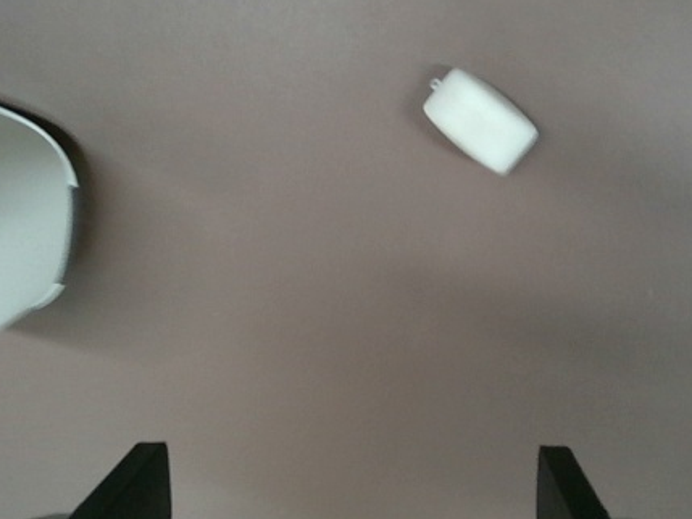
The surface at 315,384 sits forty-five centimetres from the camera.
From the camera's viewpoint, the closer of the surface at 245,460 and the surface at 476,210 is the surface at 476,210.
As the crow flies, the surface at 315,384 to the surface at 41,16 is twenty-nine centimetres.
